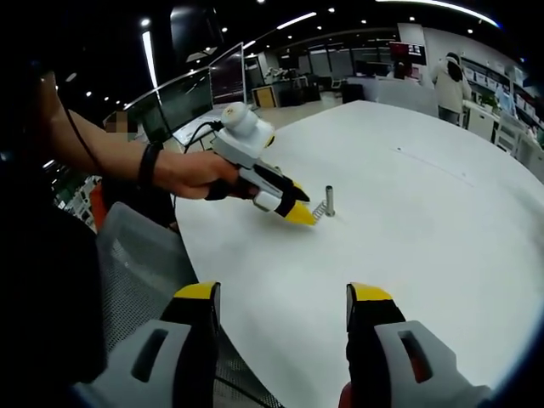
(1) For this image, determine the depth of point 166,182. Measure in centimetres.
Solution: Close to 20.4 centimetres.
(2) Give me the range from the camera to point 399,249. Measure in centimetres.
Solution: That's 22.1 centimetres.
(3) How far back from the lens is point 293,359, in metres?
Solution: Looks like 0.153 metres.
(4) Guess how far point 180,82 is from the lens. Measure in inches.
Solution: Roughly 157.8 inches from the viewpoint.
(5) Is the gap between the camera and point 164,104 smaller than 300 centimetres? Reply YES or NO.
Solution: NO
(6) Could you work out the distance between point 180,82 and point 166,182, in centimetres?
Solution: roughly 619.5 centimetres
